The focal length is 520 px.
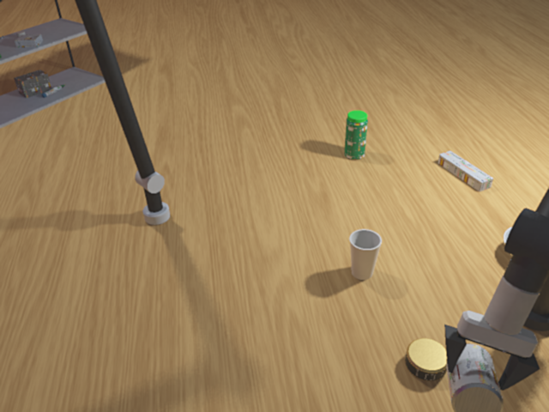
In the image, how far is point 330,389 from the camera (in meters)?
1.040

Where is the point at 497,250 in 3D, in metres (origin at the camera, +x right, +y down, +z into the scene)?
(0.578, 0.115, 1.353)

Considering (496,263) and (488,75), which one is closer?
(496,263)

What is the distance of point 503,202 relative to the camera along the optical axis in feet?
4.974

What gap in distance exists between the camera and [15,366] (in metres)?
1.105

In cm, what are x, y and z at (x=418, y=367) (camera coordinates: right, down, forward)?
(28.6, 32.2, 103.7)

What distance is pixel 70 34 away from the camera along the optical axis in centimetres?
209.9

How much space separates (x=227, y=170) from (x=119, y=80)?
556mm

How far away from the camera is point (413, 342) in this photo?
1.082m

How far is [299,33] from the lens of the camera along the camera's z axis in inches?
107.40

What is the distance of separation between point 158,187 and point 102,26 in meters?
0.449

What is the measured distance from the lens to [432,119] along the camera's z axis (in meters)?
1.929

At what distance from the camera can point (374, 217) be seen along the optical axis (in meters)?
1.475

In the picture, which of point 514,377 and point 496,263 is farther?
point 496,263

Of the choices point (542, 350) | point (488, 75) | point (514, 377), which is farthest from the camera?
point (488, 75)

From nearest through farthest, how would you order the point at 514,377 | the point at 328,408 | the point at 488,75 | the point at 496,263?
the point at 514,377, the point at 328,408, the point at 496,263, the point at 488,75

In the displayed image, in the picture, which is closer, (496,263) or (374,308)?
(374,308)

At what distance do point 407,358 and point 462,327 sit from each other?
0.975 ft

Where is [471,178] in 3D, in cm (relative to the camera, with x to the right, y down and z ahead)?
(59.5, -8.2, 157.4)

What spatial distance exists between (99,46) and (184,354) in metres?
0.693

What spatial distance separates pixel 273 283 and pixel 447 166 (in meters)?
0.738

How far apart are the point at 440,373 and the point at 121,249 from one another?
851 mm

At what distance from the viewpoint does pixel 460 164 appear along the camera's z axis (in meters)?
1.619
